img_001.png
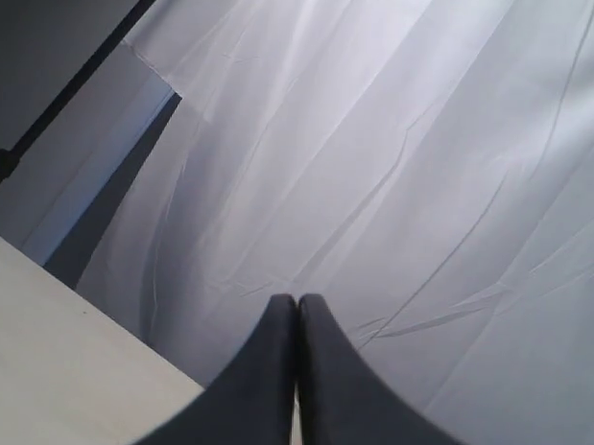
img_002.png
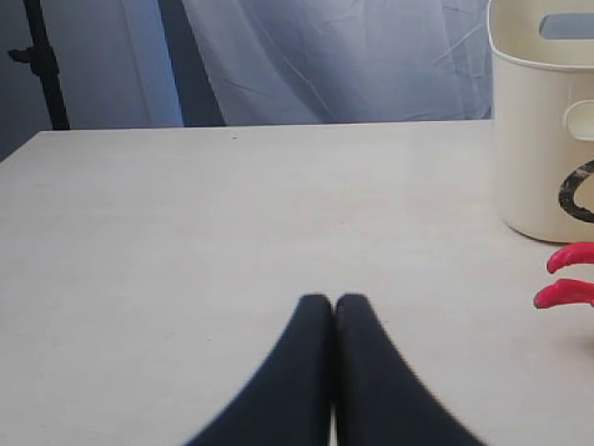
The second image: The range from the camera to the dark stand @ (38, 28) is 78.2 cm.
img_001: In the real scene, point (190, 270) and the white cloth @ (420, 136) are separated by 48.2 cm, point to point.
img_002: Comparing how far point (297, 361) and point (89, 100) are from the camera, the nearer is point (297, 361).
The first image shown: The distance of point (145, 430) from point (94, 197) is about 64.4 cm.
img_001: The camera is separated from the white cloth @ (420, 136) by 81.2 cm.
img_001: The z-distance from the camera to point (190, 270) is 89.2 cm.
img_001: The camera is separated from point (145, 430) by 53.5 cm.
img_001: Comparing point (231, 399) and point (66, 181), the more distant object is point (66, 181).
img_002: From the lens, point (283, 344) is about 9.7 cm away.
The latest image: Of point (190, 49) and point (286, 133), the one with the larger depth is point (190, 49).
